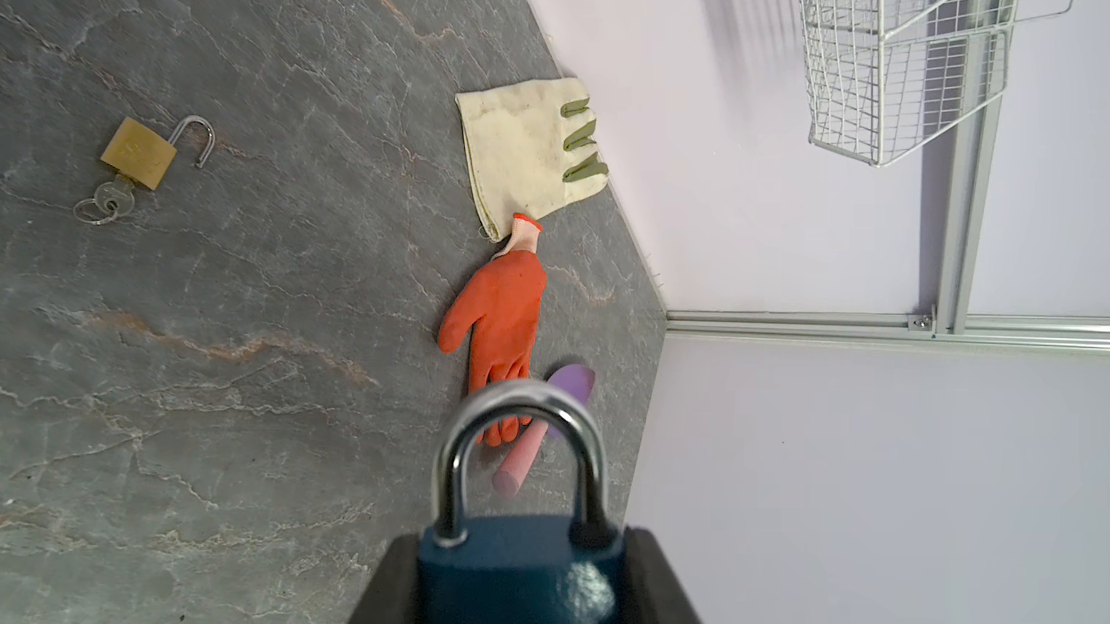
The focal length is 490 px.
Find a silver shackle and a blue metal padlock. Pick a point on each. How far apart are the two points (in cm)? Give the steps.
Silver shackle: at (513, 396), depth ≈ 9.0 cm
Blue metal padlock: at (518, 578), depth ≈ 8.3 cm
Gap in the image plane ≈ 2.8 cm
Depth gap = 9.0 - 8.3 = 0.7 cm
Total distance = √(gap in the image plane² + depth gap²) = √(2.8² + 0.7²) = 2.9 cm
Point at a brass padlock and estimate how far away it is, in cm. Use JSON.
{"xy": [139, 153], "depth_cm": 24.0}
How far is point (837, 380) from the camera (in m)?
0.747
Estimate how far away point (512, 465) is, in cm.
44.8
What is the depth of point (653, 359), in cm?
83.1
